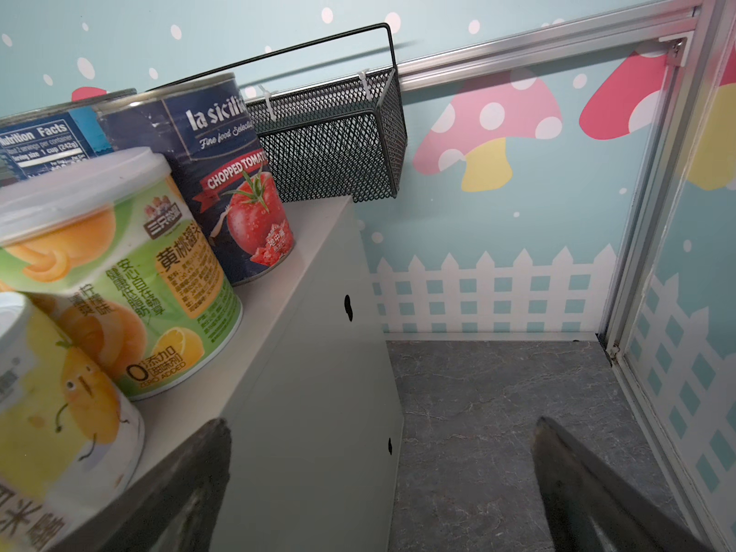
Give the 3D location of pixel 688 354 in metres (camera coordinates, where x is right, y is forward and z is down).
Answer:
(0.401, 0.372, 0.092)

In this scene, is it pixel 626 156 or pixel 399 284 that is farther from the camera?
pixel 399 284

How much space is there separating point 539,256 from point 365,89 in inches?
14.22

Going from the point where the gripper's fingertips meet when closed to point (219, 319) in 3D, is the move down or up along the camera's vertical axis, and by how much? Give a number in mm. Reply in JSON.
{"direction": "up", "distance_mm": 27}

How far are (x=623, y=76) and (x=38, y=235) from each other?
1.701 feet

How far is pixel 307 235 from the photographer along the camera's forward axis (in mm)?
245

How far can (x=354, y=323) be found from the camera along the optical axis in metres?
0.29

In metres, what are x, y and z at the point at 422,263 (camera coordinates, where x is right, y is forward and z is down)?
(0.099, 0.552, -0.023)

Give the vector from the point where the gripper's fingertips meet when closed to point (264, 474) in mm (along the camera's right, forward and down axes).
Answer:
(-53, 61, 44)

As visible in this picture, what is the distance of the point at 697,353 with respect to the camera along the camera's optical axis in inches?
14.11

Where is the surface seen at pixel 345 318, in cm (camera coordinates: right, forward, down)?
(-1.9, 26.6, 3.3)

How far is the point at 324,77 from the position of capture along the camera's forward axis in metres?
0.42

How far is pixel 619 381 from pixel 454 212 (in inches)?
14.89

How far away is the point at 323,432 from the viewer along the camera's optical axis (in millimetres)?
220

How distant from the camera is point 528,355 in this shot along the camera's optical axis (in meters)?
0.52

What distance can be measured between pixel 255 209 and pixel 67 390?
120 millimetres

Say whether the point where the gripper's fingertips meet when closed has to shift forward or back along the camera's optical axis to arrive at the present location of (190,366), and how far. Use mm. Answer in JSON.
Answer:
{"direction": "forward", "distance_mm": 54}

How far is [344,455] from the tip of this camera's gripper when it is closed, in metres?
0.18

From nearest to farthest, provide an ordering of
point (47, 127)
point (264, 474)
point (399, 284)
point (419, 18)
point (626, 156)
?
point (264, 474)
point (47, 127)
point (419, 18)
point (626, 156)
point (399, 284)

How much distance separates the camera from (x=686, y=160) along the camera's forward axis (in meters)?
0.34

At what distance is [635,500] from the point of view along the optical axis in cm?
6.2

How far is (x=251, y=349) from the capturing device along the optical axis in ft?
0.52

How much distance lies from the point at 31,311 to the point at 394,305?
547 mm

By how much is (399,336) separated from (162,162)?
0.56 meters

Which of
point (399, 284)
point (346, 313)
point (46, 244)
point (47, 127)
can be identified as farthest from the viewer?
point (399, 284)

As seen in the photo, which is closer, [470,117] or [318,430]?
[318,430]

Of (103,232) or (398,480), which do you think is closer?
(103,232)
